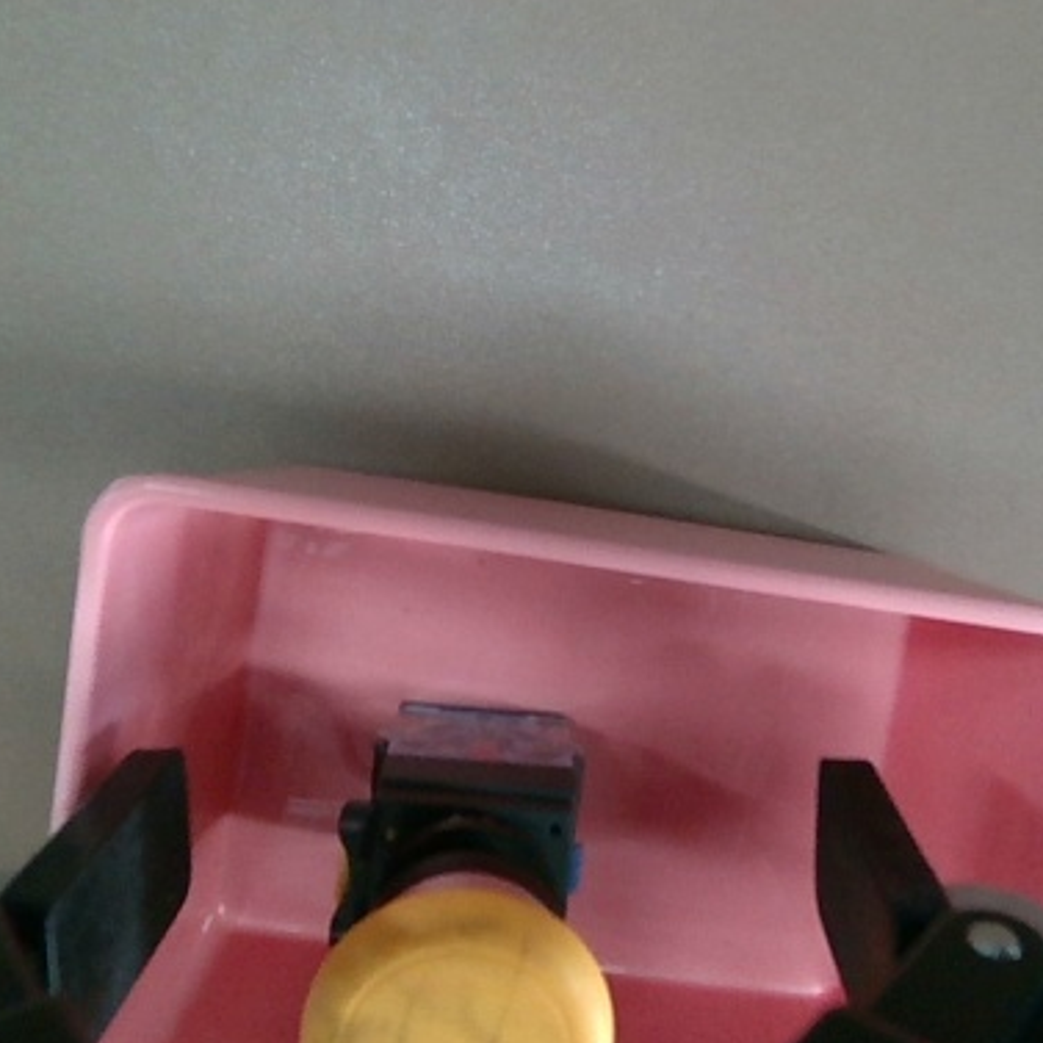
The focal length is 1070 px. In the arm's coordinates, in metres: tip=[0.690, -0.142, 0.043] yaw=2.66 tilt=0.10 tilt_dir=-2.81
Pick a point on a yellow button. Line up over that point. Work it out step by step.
Yellow button: pixel (460, 986)
Spot straight below the gripper: (511, 784)
Error right in the picture ≈ -0.006 m
Error up in the picture ≈ -0.009 m
Picture right, in the arm's axes = (cos(yaw), sin(yaw)) = (cos(2.66), sin(2.66)) = (-0.886, 0.463)
Picture up, in the arm's axes = (-sin(yaw), cos(yaw)) = (-0.463, -0.886)
Move = error right × picture right + error up × picture up = -0.006 × (-0.886, 0.463) + (-0.009) × (-0.463, -0.886) = (0.009, 0.005) m
New position = tip + move = (0.690, -0.142) + (0.009, 0.005) = (0.699, -0.137) m
Distance to move = √(0.009² + 0.005²) = 0.010 m
Already lined up (within 0.02 m)? 0.010 < 0.02, so yes
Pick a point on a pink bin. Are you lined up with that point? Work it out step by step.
Pink bin: pixel (604, 549)
Spot straight below the gripper: (511, 784)
Error right in the picture ≈ 0.013 m
Error up in the picture ≈ 0.040 m
Picture right, in the arm's axes = (cos(yaw), sin(yaw)) = (cos(2.66), sin(2.66)) = (-0.886, 0.463)
Picture up, in the arm's axes = (-sin(yaw), cos(yaw)) = (-0.463, -0.886)
Move = error right × picture right + error up × picture up = 0.013 × (-0.886, 0.463) + 0.040 × (-0.463, -0.886) = (-0.030, -0.029) m
New position = tip + move = (0.690, -0.142) + (-0.030, -0.029) = (0.660, -0.171) m
Distance to move = √((-0.030)² + (-0.029)²) = 0.042 m
Lined up (within 0.02 m)? 0.042 ≥ 0.02, so no
